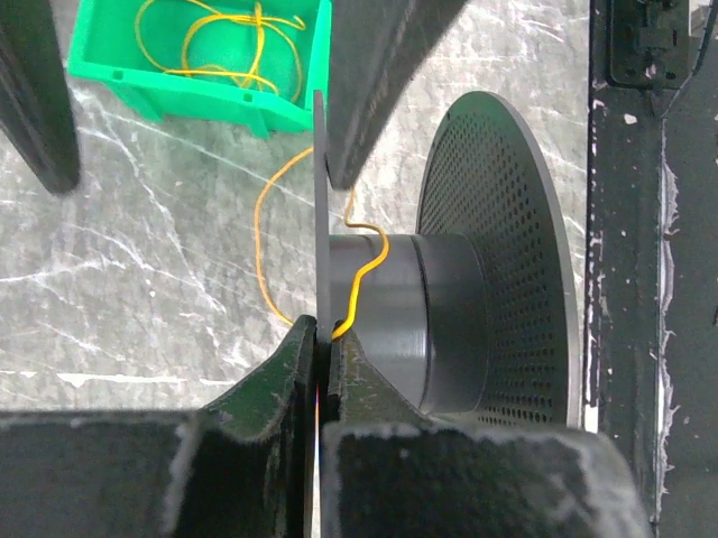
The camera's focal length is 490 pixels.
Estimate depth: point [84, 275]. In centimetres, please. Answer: 38.9 centimetres
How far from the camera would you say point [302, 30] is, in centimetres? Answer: 40.9 centimetres
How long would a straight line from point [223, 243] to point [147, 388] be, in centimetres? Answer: 13.2 centimetres
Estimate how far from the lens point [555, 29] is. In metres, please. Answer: 0.430 metres
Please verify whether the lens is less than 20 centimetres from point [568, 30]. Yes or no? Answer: no
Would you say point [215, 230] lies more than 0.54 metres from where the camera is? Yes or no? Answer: no
